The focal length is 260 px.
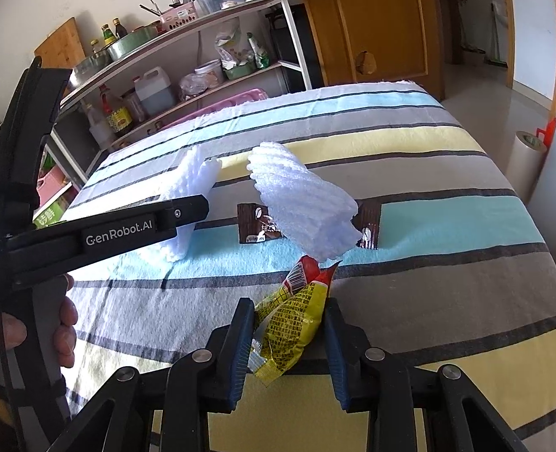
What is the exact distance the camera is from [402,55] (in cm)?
99.9

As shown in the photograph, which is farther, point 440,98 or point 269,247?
point 440,98

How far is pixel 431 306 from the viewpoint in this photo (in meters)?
0.107

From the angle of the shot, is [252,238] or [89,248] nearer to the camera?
[89,248]

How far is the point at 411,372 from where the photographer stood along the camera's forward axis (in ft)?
0.219

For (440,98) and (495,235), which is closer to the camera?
(495,235)

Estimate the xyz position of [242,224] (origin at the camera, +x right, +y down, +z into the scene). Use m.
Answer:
(-0.023, -0.001, 0.167)

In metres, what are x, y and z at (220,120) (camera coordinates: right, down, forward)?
(-0.083, -0.152, 0.346)

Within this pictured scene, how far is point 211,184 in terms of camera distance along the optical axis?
22.1 cm

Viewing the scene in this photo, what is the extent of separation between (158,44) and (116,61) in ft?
0.562

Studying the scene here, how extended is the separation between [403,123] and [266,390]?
0.830 feet

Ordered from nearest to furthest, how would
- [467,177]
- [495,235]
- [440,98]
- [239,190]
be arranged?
[495,235] → [467,177] → [239,190] → [440,98]

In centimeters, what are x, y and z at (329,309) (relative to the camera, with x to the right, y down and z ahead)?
(2.2, 3.5, 10.5)

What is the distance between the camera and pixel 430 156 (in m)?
0.181

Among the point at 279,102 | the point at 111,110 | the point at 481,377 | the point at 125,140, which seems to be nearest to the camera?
the point at 481,377

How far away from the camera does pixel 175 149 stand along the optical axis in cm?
32.9

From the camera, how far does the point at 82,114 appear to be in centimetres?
93.7

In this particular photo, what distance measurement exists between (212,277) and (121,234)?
0.249 feet

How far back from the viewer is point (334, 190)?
109 millimetres

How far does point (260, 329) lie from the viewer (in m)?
0.106

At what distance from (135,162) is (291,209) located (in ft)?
1.122

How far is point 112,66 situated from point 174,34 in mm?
243

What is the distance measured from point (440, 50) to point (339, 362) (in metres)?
1.660
